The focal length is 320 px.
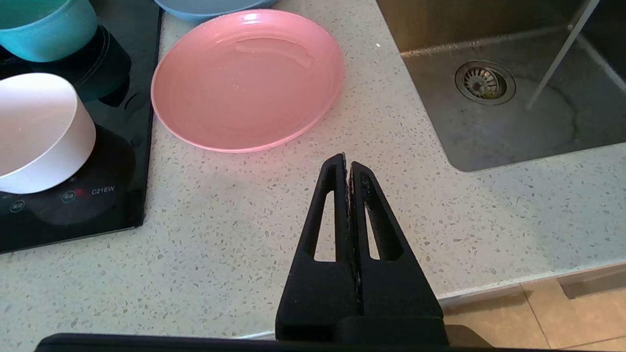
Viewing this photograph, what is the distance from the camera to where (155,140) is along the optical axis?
33.1 centimetres

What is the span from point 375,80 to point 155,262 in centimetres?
28.0

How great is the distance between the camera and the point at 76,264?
0.904ft

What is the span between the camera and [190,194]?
0.299 m

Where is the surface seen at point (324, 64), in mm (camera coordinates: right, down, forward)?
(12, -128, 355)

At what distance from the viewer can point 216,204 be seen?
0.962 feet

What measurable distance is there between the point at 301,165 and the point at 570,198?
0.776 ft

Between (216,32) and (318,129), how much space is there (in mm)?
193

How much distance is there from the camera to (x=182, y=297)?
25.8cm

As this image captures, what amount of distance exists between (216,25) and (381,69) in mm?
209

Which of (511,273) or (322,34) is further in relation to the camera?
(322,34)

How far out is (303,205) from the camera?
0.940 ft

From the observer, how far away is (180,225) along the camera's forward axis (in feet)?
0.937

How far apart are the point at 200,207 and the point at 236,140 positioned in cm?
7.3

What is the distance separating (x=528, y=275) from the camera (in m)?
0.248

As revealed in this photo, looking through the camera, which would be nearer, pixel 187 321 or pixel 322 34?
pixel 187 321

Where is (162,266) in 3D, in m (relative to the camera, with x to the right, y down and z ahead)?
(-0.129, 0.075, 0.270)

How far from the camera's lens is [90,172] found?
31.5 centimetres

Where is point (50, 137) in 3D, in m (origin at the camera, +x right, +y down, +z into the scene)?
(-0.276, -0.044, 0.331)

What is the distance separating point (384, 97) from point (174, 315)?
28.1 centimetres

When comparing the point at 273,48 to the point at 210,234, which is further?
the point at 273,48
